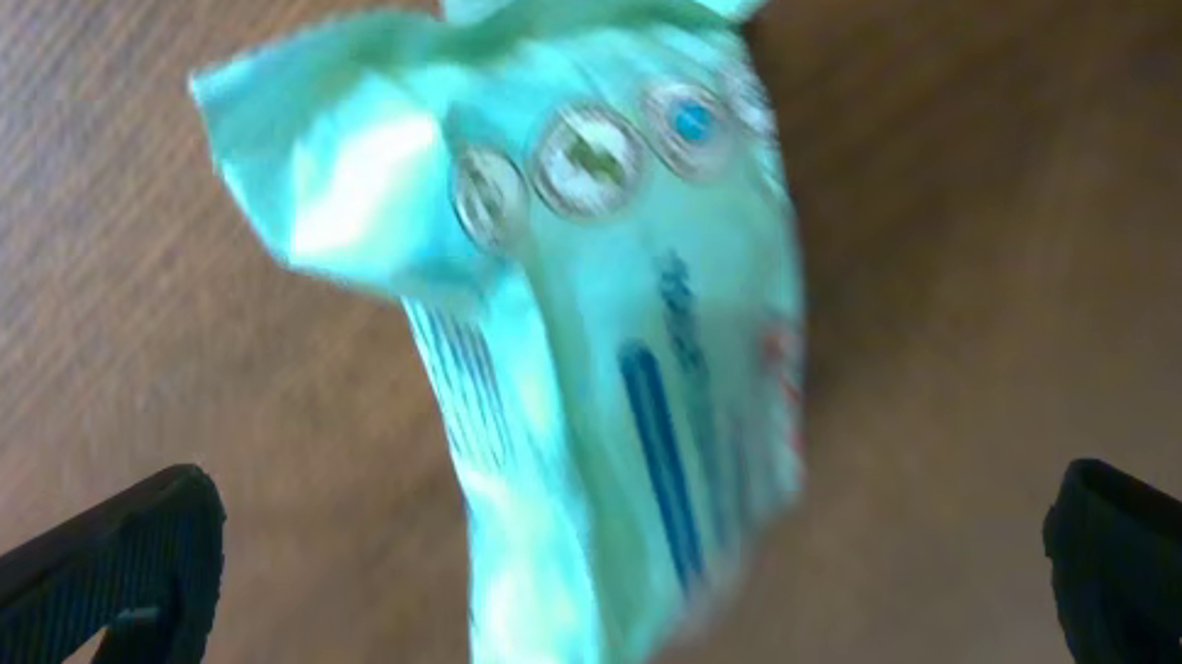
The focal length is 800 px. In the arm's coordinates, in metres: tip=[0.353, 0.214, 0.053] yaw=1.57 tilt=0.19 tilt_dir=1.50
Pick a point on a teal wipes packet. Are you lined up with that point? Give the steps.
Teal wipes packet: at (501, 162)
Spot straight below the gripper: (635, 426)
Offset right in the image ≈ -0.015 m
Offset up in the image ≈ 0.039 m
Image right, in the arm's axes = (cos(yaw), sin(yaw)) = (cos(1.57), sin(1.57)) = (0.001, 1.000)
Image up, in the arm's axes = (-sin(yaw), cos(yaw)) = (-1.000, 0.001)
Move = offset right × image right + offset up × image up = -0.015 × (0.001, 1.000) + 0.039 × (-1.000, 0.001) = (-0.039, -0.015) m
New position = tip + move = (0.353, 0.214) + (-0.039, -0.015) = (0.314, 0.199) m
Distance to move = √((-0.039)² + (-0.015)²) = 0.042 m
Lined up (within 0.02 m)? 0.042 ≥ 0.02, so no
